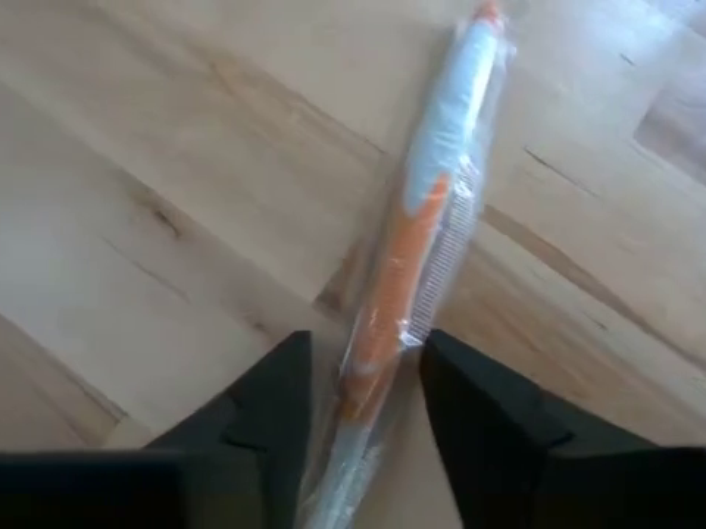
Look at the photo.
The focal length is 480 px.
[request] Is the camera more than 280 mm away from the point at (155, 143)? Reply YES or NO.
[reply] NO
[request] Guess how far the point at (480, 373) is from the lens. I need it in mm. Leave out the unit.
[reply] 81
[request] How far into the scene is the point at (287, 250), counting from the camera? I need it in mm. Leave out the unit.
[reply] 113
[request] What distance separates the point at (80, 301) from the camera? I need it in mm. Leave out the unit.
[reply] 105
[request] Find the depth of the point at (631, 419). I need it in mm. Leave out the unit.
[reply] 114
[request] what depth is the point at (362, 354) at
I need it in mm. Leave out the unit.
[reply] 100
[request] Give me the range from the camera to the point at (330, 372). I need it in mm. Leave out the unit.
[reply] 108
[request] Find the real distance, not the image one, between the point at (80, 301) and the point at (155, 143). I need it in mm. Leave out the unit.
[reply] 42
